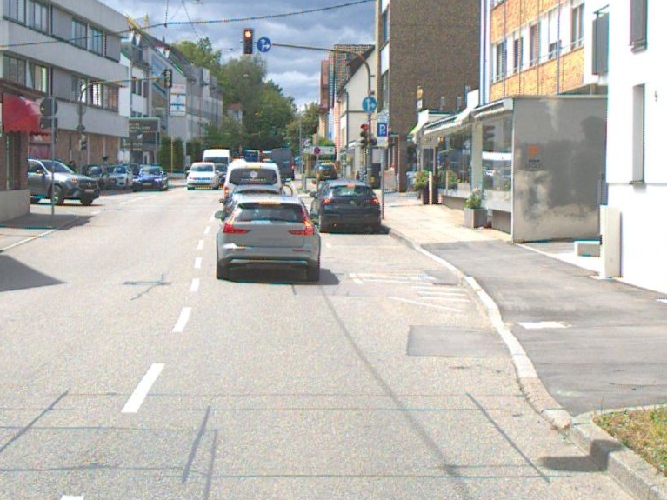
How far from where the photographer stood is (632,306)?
62.9 ft

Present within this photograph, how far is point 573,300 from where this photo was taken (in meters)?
20.3

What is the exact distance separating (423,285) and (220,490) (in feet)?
56.8

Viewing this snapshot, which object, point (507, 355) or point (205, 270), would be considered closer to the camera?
point (507, 355)

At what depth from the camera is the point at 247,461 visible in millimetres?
8476

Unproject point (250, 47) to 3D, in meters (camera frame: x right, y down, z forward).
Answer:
(-3.21, -7.46, 54.06)

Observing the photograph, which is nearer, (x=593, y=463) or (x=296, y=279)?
(x=593, y=463)

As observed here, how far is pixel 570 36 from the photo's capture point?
40772 mm

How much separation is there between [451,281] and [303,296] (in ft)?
16.4

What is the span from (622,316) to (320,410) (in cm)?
881

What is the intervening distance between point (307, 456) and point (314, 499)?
3.98ft

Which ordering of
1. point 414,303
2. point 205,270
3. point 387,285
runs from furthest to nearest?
1. point 205,270
2. point 387,285
3. point 414,303

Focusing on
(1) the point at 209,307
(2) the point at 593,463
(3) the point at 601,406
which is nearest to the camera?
(2) the point at 593,463

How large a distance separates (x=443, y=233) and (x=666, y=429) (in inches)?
1153

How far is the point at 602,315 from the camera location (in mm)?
18547

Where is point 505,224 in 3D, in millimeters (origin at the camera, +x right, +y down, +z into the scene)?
(4623, -654, 37785)

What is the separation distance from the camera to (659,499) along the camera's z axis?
7220mm

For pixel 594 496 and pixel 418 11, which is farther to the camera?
pixel 418 11

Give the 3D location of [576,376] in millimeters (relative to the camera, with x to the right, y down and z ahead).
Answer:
(2113, 1043, 12241)

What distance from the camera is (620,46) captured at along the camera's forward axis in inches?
978

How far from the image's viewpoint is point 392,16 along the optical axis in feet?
235

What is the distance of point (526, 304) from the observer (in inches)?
769

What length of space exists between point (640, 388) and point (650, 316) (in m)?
6.99
